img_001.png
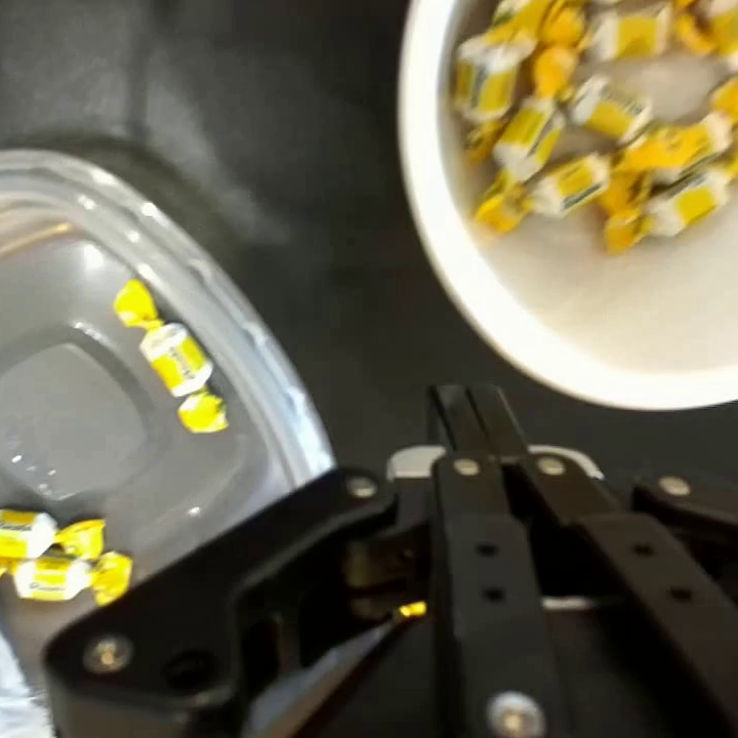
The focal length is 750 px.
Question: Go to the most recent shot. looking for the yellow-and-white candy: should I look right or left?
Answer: Right.

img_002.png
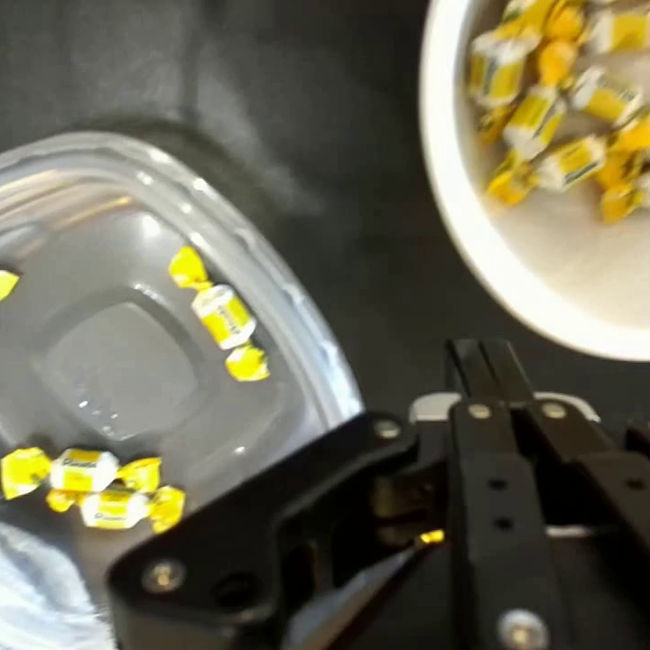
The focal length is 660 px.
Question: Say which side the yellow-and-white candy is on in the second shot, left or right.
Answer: Right.

